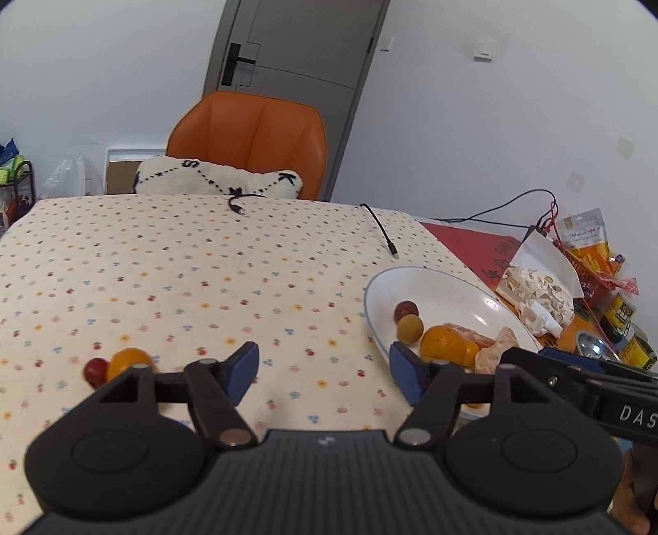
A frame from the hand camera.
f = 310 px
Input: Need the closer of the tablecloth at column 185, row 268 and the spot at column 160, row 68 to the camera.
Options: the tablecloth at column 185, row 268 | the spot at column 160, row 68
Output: the tablecloth at column 185, row 268
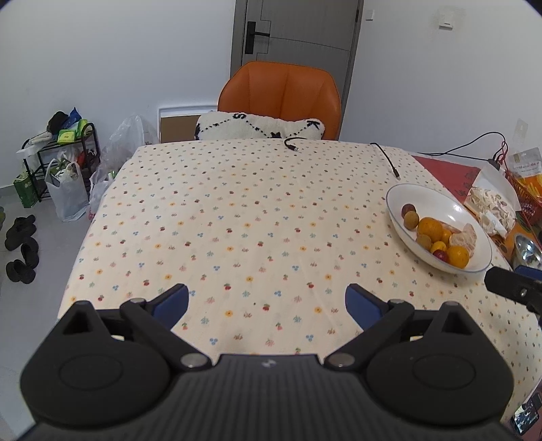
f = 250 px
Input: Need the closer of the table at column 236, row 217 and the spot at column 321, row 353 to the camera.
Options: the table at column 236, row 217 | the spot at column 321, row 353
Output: the spot at column 321, row 353
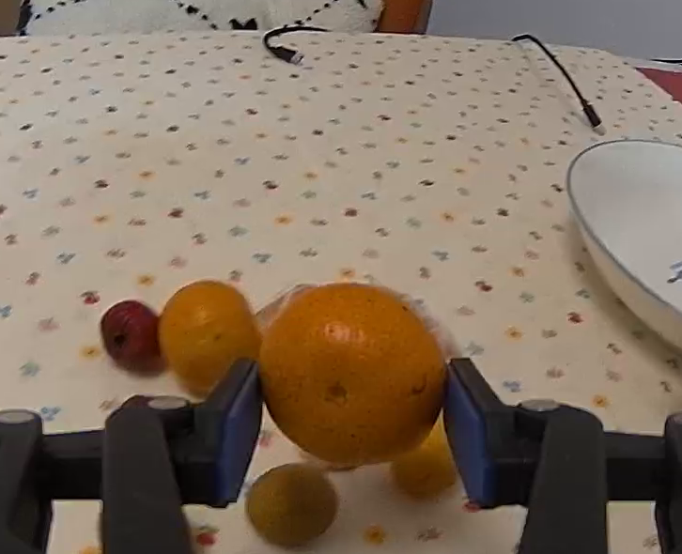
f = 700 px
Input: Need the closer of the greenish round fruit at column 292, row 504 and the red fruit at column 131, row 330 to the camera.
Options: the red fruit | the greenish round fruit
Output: the greenish round fruit
